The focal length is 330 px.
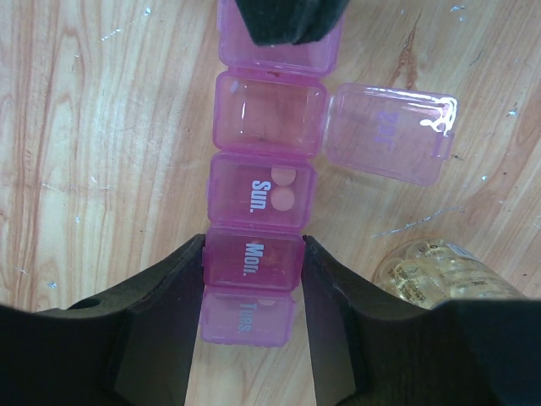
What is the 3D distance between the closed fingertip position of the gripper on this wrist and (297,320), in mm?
52

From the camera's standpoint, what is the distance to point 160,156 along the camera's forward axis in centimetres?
13.9

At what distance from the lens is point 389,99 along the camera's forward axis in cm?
13.5

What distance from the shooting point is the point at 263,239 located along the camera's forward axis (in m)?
0.128

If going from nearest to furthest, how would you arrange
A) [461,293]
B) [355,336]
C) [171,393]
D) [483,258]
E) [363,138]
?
[355,336], [171,393], [461,293], [363,138], [483,258]

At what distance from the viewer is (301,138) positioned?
4.75 inches

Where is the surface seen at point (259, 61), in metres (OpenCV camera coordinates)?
(-0.003, -0.045, 0.106)

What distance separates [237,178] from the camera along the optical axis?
0.394 feet

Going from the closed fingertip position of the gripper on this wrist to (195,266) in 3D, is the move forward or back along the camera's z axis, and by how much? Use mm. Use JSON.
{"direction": "back", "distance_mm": 25}

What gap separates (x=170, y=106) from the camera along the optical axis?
133 millimetres

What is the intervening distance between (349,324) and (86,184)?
12.7 centimetres

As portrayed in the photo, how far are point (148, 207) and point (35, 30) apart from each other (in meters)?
0.079

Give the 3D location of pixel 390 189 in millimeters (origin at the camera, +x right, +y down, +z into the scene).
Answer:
(56, -5, 149)

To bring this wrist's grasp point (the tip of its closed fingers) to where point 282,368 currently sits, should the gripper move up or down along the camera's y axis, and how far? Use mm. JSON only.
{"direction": "down", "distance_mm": 72}

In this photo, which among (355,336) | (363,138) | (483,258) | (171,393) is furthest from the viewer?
(483,258)

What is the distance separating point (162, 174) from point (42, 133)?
0.166ft

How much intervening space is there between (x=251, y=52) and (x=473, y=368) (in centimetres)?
10.0

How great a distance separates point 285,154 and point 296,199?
0.057ft

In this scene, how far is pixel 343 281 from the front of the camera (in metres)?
0.092

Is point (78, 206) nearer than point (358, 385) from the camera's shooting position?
No

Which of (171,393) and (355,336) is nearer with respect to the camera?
(355,336)

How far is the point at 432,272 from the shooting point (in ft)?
0.432

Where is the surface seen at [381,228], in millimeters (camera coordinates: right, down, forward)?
(54, 13, 155)

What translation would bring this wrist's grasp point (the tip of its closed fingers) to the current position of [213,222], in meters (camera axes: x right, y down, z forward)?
(-0.014, -0.011, -0.023)

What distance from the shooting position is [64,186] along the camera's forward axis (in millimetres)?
142

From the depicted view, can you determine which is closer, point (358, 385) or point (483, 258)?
point (358, 385)

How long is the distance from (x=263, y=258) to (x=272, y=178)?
0.033m
